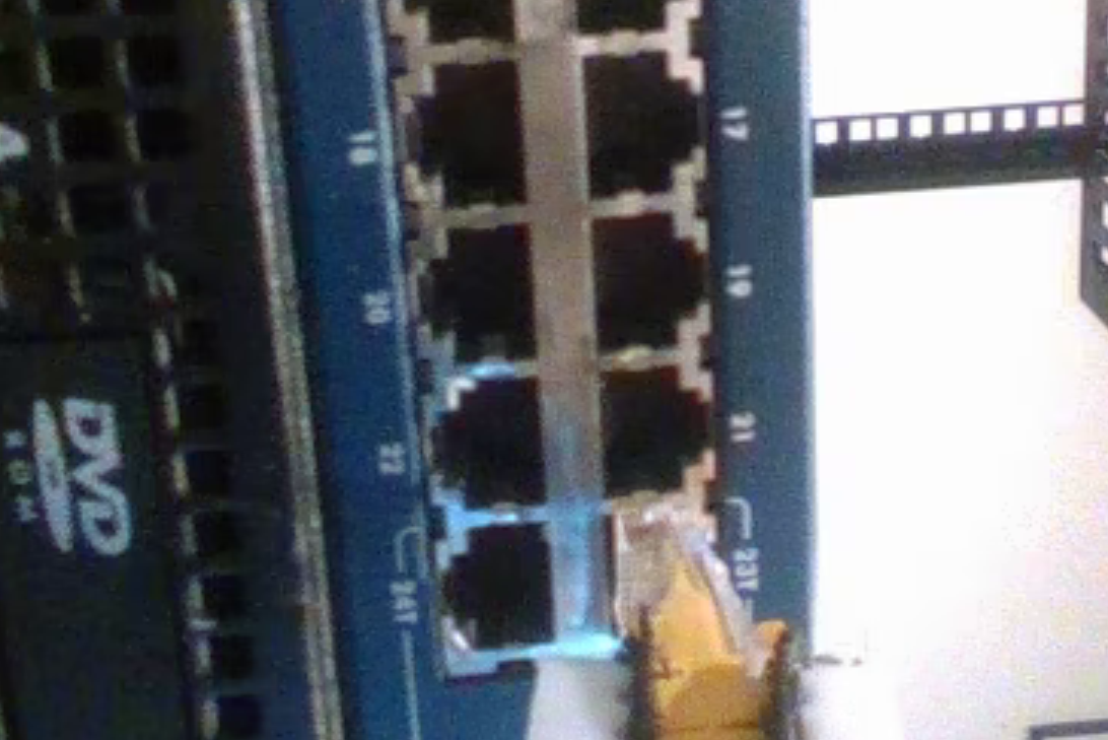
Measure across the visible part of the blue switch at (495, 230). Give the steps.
Actual span: about 4.4 cm
Opposite edges: (296, 246), (812, 207)
Apparent span = sqrt((812 - 296)^2 + (246 - 207)^2) = 517 px
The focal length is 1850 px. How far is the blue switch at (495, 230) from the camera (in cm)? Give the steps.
Depth = focal length * actual span / apparent span = 1850 * 4.4 / 517 = 15.7 cm
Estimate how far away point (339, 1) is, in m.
0.15
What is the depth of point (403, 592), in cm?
16.5
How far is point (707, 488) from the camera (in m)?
0.17
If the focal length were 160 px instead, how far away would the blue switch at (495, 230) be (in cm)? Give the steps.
Depth = focal length * actual span / apparent span = 160 * 4.4 / 517 = 1.4 cm
